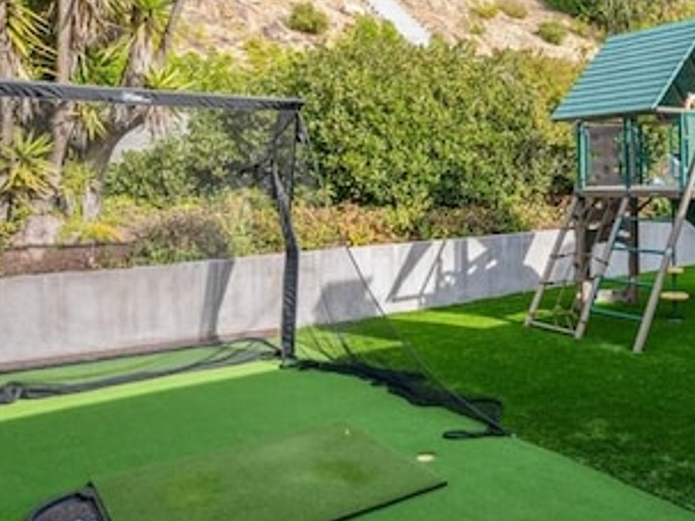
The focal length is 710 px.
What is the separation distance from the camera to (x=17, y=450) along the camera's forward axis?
426 centimetres

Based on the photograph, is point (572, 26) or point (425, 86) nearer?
point (425, 86)

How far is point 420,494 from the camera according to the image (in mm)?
3265

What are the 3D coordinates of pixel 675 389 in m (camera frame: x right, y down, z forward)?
(2.08, 0.82, 4.31)

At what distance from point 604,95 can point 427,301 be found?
2739 mm

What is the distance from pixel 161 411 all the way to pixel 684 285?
18.9 ft

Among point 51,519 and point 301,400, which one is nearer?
point 51,519

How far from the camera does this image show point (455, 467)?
353 cm

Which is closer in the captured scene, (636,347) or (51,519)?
(51,519)

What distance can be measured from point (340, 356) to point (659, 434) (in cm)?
258

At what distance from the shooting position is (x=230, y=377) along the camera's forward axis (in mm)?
5448

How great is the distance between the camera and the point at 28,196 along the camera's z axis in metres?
6.50

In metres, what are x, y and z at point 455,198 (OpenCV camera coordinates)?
(1.23, -0.70, 7.93)

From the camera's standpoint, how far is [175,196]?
6.80 m

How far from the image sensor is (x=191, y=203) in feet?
22.1

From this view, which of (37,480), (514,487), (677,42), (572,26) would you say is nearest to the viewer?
(514,487)

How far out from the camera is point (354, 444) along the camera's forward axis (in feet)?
12.8

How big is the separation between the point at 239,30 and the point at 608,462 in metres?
12.6

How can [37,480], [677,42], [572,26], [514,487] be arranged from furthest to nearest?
[572,26], [677,42], [37,480], [514,487]

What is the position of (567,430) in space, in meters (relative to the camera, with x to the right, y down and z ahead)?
(1.21, 0.92, 3.83)

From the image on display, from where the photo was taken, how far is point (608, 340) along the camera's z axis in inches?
219

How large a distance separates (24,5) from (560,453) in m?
6.16

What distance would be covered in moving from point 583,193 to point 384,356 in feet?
7.70
